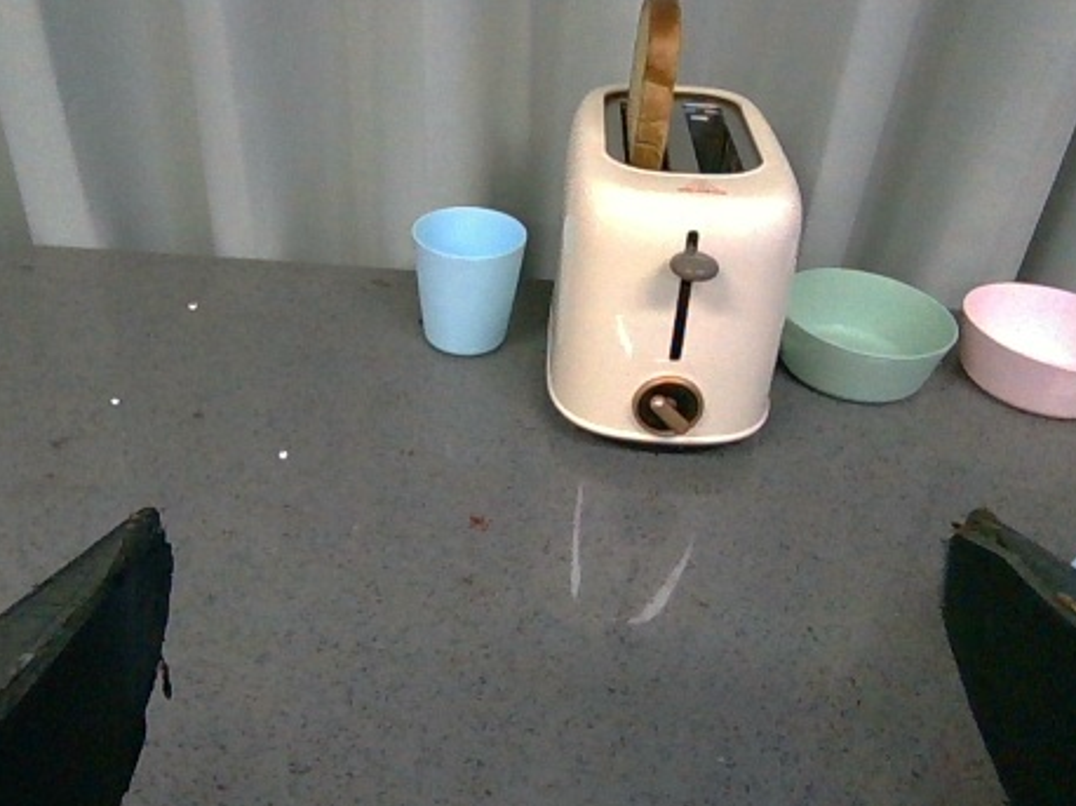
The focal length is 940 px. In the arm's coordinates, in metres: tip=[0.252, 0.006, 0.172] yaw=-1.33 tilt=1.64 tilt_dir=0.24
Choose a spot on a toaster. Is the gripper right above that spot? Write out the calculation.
Toaster: pixel (675, 252)
Where the gripper would land: below the picture
Gap right in the picture ≈ 0.103 m
Gap up in the picture ≈ 0.377 m
Picture right, in the arm's axes = (cos(yaw), sin(yaw)) = (cos(-1.33), sin(-1.33)) = (0.238, -0.971)
Picture up, in the arm's axes = (-sin(yaw), cos(yaw)) = (0.971, 0.238)
Move = gap right × picture right + gap up × picture up = 0.103 × (0.238, -0.971) + 0.377 × (0.971, 0.238) = (0.391, -0.010) m
New position = tip + move = (0.252, 0.006) + (0.391, -0.010) = (0.643, -0.004) m
Distance to move = √(0.391² + (-0.010)²) = 0.391 m
Lined up (within 0.02 m)? 0.391 ≥ 0.02, so no
